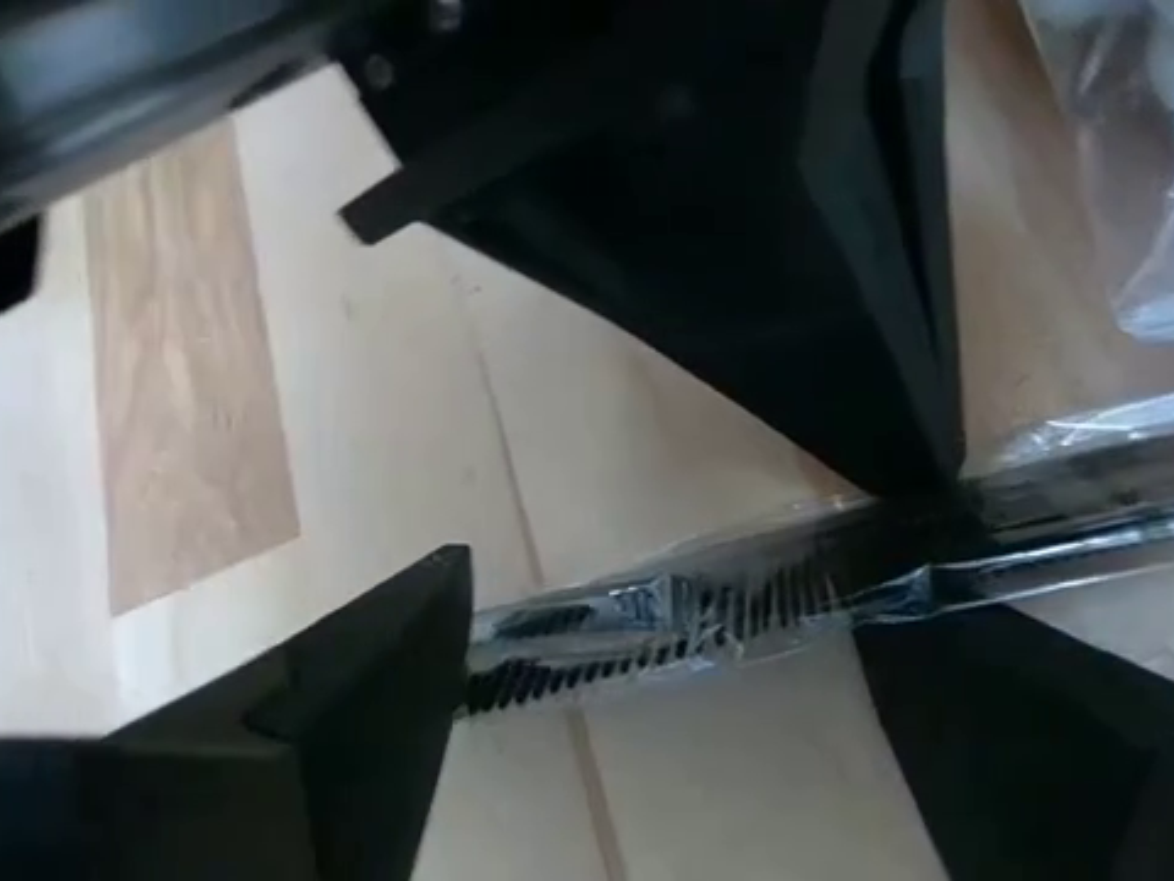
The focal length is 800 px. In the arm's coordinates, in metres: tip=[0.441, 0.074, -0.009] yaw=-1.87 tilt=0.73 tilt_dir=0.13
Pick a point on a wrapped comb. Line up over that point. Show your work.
Wrapped comb: pixel (835, 588)
Going straight down, the gripper lands at: (668, 581)
Error right in the picture ~ 0.022 m
Error up in the picture ~ -0.003 m
Picture right, in the arm's axes = (cos(yaw), sin(yaw)) = (cos(-1.87), sin(-1.87)) = (-0.295, -0.956)
Picture up, in the arm's axes = (-sin(yaw), cos(yaw)) = (0.956, -0.295)
Move = error right * picture right + error up * picture up = 0.022 * (-0.295, -0.956) + (-0.003) * (0.956, -0.295) = (-0.009, -0.020) m
New position = tip + move = (0.441, 0.074) + (-0.009, -0.020) = (0.432, 0.054) m
Length of the move = sqrt((-0.009)**2 + (-0.020)**2) = 0.022 m
Lined up before the move (within 0.02 m)? 0.022 >= 0.02, so no
